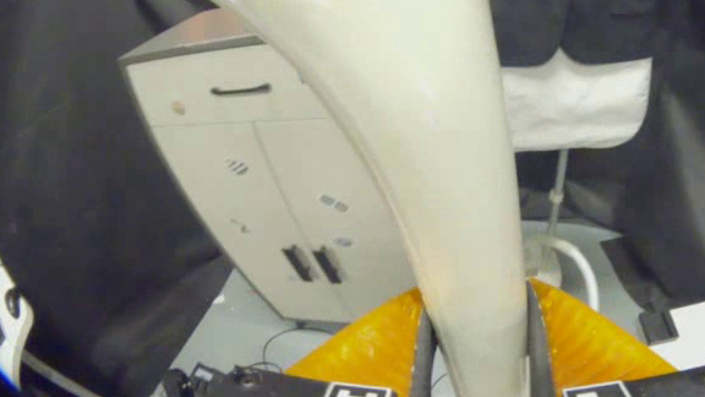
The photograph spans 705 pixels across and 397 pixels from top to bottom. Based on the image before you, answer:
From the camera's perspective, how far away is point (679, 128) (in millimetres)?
432

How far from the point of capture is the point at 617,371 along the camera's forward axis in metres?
0.071

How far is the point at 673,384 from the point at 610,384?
0.014 meters

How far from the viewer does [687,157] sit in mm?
436

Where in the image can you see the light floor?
(246, 328)

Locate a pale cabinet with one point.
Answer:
(251, 169)

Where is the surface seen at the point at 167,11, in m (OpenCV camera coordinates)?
(-0.429, -0.392, 0.669)

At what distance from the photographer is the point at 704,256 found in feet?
1.452

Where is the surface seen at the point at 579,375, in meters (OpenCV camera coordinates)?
(0.048, 0.053, 0.075)

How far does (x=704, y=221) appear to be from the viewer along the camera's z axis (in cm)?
43.5

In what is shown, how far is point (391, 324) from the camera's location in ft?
0.377

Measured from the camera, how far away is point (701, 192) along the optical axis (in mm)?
431

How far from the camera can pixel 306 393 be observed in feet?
0.249
